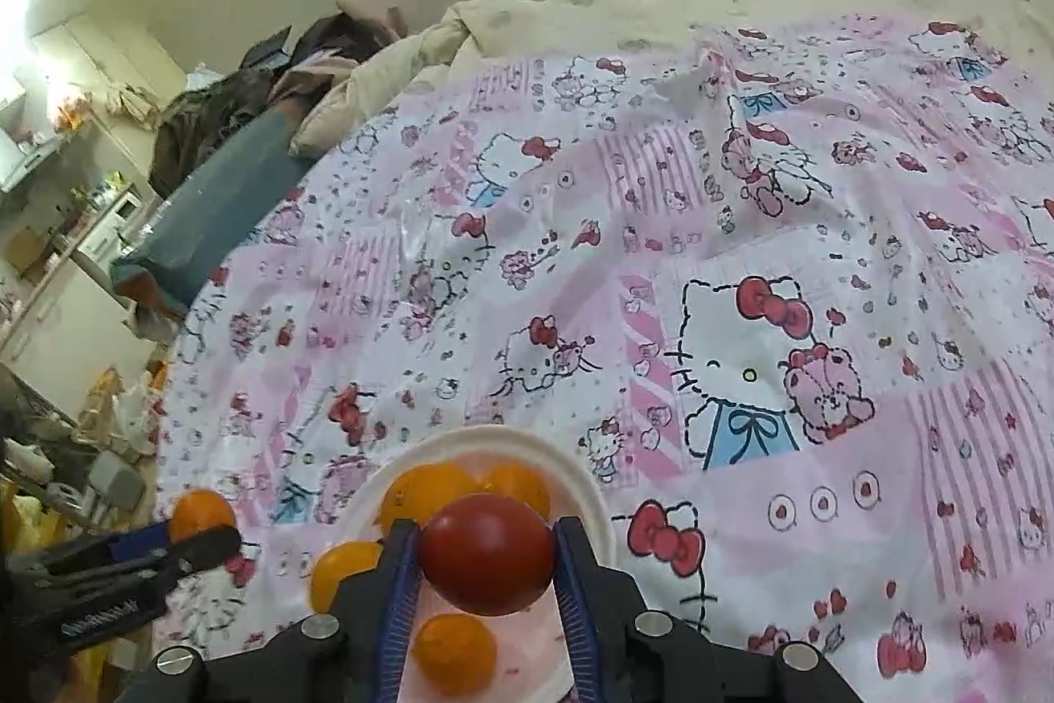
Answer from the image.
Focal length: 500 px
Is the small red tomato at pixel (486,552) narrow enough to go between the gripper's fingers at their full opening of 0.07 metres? Yes.
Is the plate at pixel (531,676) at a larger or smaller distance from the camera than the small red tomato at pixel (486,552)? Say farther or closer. farther
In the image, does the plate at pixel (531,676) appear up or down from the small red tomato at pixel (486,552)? down
